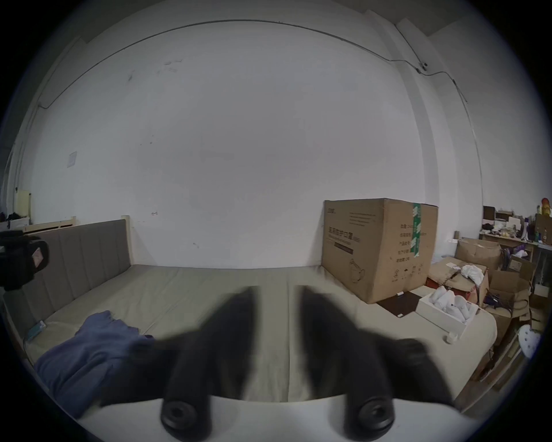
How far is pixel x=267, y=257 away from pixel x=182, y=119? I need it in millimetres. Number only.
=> 1225
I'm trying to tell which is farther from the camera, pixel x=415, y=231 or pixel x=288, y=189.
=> pixel x=288, y=189
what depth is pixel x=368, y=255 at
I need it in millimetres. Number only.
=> 686
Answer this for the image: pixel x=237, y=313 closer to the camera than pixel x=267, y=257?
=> Yes.
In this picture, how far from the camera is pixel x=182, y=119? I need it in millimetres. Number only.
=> 956
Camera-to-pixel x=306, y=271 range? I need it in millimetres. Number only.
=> 1074
